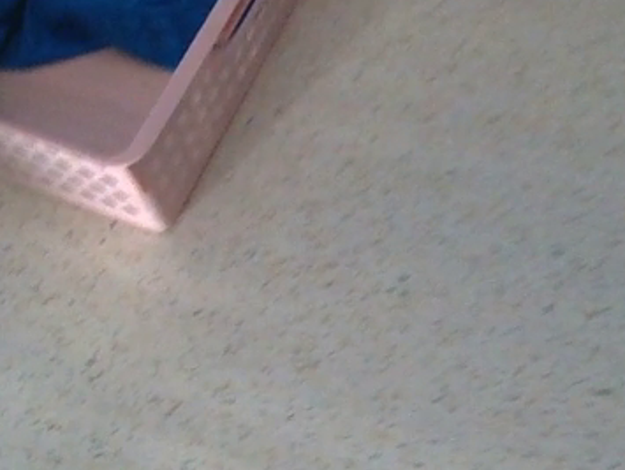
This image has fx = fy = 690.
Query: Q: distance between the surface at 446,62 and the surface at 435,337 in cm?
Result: About 17.4 centimeters
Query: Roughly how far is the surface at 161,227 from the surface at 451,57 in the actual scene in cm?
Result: About 19.9 centimeters
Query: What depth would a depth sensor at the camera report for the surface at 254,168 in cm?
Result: About 40.5 centimeters
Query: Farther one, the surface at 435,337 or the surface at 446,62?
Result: The surface at 446,62
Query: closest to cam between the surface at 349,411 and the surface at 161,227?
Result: The surface at 349,411
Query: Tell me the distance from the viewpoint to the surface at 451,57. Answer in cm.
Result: About 42.7 centimeters
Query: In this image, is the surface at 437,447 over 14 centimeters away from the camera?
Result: Yes
